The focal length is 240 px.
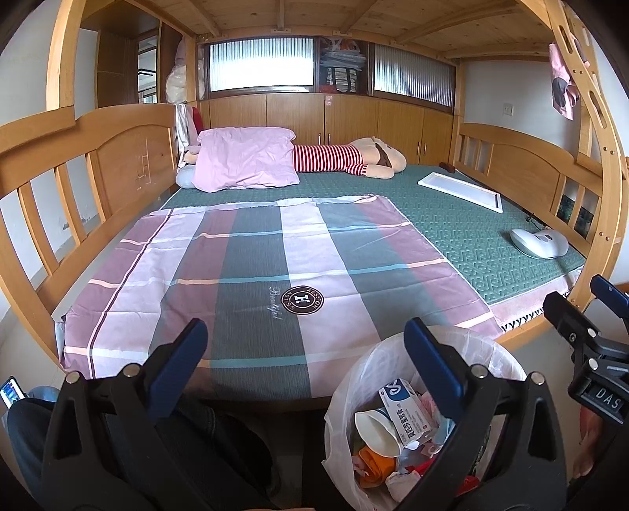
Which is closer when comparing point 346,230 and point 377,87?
point 346,230

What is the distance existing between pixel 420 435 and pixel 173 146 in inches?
57.05

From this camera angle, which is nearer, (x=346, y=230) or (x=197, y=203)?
(x=346, y=230)

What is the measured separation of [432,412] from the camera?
0.846 ft

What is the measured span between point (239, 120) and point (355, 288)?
56.79 inches

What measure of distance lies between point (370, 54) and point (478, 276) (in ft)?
5.40

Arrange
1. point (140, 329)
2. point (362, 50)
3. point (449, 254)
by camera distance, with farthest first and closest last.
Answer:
point (362, 50) → point (449, 254) → point (140, 329)

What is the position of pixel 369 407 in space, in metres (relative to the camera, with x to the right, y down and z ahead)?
(0.100, 0.240, 0.310)

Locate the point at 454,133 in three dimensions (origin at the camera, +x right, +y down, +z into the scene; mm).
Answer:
(1223, -981, 1524)

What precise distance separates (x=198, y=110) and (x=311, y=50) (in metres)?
0.89

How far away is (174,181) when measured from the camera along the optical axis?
111.7 centimetres

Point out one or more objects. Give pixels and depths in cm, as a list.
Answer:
- white tray [460,191]: 114.7 cm
- striped plush toy [354,158]: 127.0 cm
- plaid sheet [274,267]: 56.2 cm
- wooden bunk bed [117,149]: 60.0 cm
- pink pillow [246,161]: 106.0 cm
- paper cup [374,430]: 25.8 cm

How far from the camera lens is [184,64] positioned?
1.10 m

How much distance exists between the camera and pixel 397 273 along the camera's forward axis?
541mm

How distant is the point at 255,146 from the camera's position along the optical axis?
1.12m

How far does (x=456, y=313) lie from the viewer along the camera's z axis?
42.5 cm

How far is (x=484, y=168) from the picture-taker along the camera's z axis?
4.273ft

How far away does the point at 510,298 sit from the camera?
1.467 ft
